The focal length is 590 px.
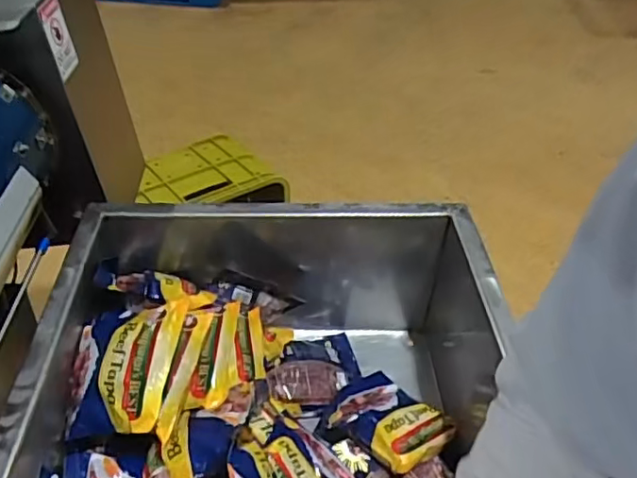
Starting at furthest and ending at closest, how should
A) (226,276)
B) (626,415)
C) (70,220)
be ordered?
(70,220)
(226,276)
(626,415)

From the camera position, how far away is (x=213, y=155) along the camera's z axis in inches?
54.59

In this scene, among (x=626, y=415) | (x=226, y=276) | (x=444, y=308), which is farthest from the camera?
(x=444, y=308)

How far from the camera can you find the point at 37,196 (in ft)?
2.054

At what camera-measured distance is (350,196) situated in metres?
2.429

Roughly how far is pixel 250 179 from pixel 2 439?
2.863ft

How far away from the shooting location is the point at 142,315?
0.645 meters

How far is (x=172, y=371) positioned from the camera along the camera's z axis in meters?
0.613

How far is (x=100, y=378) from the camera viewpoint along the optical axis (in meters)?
0.606

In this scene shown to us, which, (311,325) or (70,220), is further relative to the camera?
(311,325)

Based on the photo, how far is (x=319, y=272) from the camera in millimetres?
954

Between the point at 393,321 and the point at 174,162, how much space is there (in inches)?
26.56

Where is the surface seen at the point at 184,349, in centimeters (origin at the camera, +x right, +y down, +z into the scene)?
(-14.4, 11.8, 63.1)

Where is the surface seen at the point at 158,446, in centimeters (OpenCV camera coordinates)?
(-16.4, 21.2, 60.0)

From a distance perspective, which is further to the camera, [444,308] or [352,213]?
[444,308]

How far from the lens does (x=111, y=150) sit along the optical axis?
100.7 centimetres

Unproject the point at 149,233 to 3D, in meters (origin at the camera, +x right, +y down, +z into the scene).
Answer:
(-0.232, -0.007, 0.805)

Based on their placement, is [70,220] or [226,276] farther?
[70,220]

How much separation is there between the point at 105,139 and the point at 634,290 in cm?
92.2

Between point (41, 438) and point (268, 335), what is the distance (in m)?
0.329

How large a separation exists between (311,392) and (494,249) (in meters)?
1.383

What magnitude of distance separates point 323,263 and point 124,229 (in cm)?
32.8

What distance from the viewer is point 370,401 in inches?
31.04
